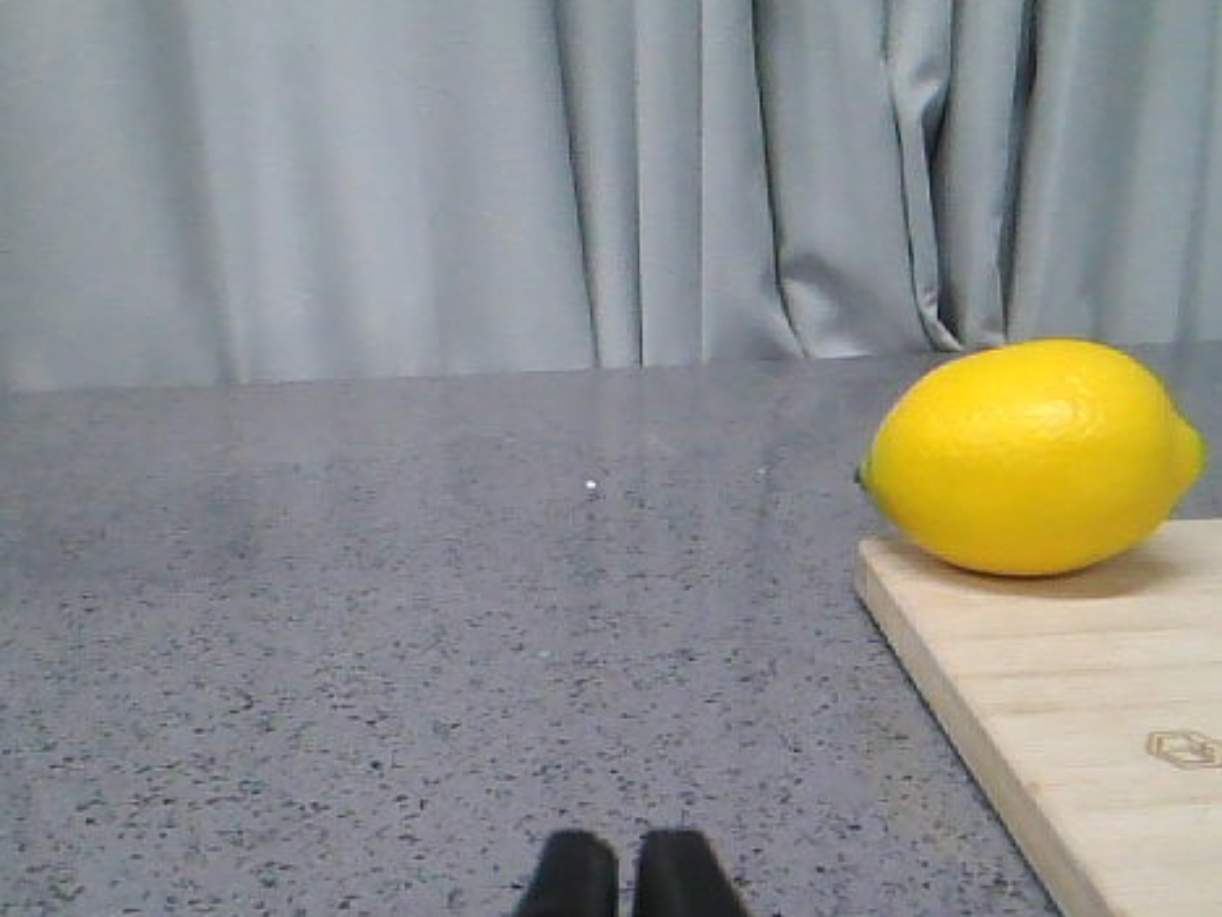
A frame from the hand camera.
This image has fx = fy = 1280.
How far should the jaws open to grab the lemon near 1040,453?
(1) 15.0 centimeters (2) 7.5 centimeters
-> (2) 7.5 centimeters
